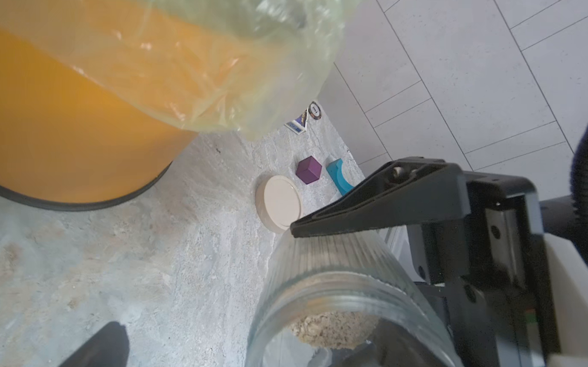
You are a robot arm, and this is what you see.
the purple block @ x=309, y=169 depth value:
48 cm
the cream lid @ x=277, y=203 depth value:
42 cm
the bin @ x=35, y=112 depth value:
13 cm
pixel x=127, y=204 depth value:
28 cm
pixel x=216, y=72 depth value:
11 cm
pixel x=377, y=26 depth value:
55 cm
